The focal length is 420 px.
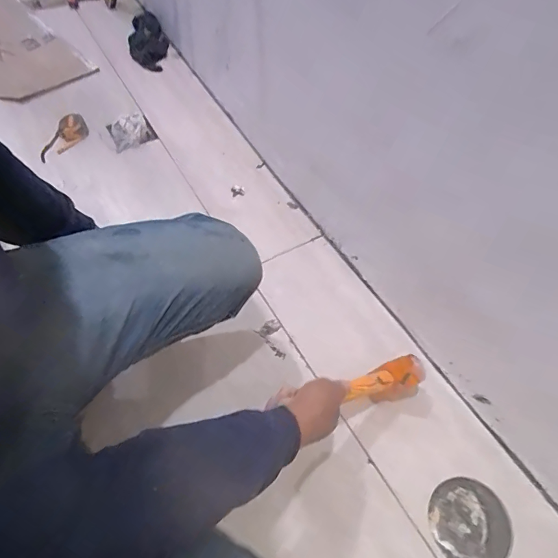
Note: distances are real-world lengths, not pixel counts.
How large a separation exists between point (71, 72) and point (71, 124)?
0.32 m

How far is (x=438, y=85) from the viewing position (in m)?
0.53

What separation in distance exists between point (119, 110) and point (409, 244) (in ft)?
2.86

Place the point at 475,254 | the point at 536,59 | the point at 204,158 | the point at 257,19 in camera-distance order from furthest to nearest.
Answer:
1. the point at 204,158
2. the point at 257,19
3. the point at 475,254
4. the point at 536,59

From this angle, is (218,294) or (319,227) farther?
(319,227)

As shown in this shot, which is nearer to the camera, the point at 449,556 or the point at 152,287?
the point at 152,287

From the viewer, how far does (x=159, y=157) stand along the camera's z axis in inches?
41.60

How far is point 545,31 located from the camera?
31.1 cm

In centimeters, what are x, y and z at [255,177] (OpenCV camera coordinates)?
(-5.8, -25.4, 105.0)

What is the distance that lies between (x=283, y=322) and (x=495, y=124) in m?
0.50

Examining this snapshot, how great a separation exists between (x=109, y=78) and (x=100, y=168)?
0.40 m

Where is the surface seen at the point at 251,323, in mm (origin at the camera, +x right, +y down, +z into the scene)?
(-54, 87, 821)

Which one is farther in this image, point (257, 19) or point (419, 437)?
point (257, 19)

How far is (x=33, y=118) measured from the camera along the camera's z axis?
1.14m

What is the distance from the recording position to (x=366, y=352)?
0.78 m

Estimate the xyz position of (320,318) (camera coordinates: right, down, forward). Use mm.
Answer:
(82, 78, 832)

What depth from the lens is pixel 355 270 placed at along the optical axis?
2.919 feet

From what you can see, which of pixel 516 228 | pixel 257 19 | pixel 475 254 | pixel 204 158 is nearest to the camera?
pixel 516 228

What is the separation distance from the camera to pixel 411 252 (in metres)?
0.76

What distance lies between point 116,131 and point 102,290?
0.76m

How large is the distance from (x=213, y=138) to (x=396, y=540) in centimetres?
96.7

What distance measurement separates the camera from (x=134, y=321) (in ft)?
1.56

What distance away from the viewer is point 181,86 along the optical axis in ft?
4.07
